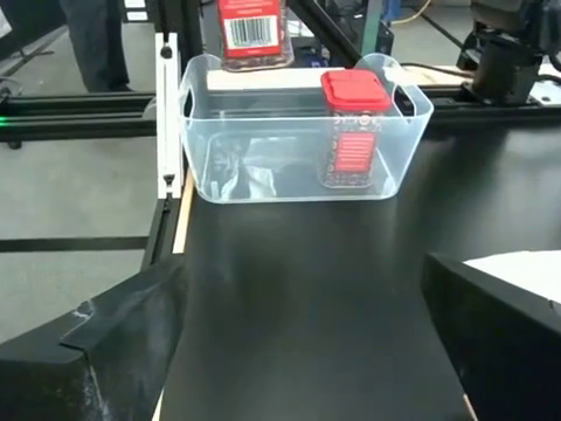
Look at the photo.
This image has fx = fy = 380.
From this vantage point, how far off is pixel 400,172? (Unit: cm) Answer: 31.5 cm
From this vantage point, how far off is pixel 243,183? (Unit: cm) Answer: 31.2 cm
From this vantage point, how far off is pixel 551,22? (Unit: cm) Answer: 36.9 cm
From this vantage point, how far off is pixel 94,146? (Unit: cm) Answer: 193.9 cm
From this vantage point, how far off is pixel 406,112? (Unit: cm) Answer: 32.8 cm
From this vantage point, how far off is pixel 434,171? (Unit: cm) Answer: 36.5 cm
